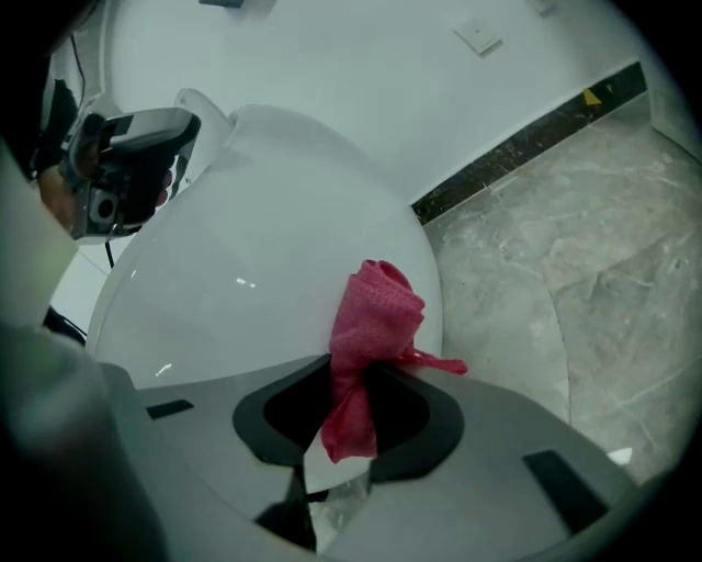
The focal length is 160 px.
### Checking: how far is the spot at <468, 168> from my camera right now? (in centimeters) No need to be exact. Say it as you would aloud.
Thirty-seven centimetres

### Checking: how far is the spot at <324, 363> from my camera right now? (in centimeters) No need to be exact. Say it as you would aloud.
Ten centimetres

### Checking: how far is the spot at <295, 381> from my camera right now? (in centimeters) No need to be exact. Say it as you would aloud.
Seven centimetres

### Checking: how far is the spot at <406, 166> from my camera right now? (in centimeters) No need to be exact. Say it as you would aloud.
Forty-four centimetres

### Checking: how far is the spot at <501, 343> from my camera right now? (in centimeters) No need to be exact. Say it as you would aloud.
Twenty centimetres

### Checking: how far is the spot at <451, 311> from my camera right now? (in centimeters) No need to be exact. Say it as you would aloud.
Thirty-one centimetres

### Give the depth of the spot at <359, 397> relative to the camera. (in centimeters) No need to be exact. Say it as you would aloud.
Ten centimetres

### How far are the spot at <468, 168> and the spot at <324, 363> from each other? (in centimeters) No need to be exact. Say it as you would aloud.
Fifty-eight centimetres

